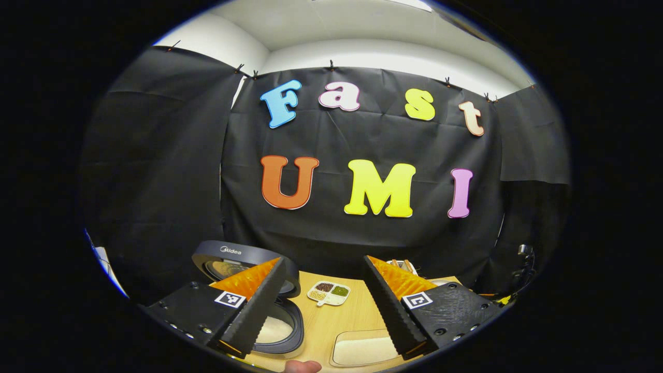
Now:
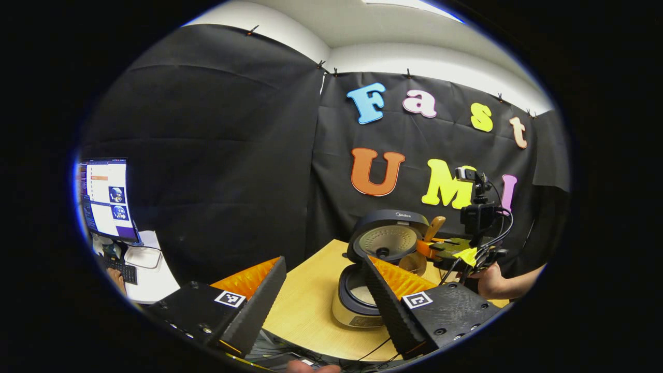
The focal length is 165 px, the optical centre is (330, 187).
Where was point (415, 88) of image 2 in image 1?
[336, 81]
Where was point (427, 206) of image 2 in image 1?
[353, 217]
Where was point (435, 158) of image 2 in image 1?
[358, 158]
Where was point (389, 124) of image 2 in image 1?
[302, 125]
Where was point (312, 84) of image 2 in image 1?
[225, 91]
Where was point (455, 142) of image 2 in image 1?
[384, 136]
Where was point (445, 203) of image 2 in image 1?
[376, 211]
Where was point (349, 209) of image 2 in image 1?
[265, 225]
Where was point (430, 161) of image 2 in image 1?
[351, 163]
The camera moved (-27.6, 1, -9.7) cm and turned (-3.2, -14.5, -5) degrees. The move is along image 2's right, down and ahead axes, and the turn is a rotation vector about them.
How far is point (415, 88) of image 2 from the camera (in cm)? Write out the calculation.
In image 1: (336, 81)
Lens distortion: too large to triangulate
Depth by eye ≈ 81.2 cm
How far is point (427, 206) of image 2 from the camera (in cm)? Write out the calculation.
In image 1: (353, 217)
Lens distortion: too large to triangulate
Depth by eye ≈ 84.0 cm
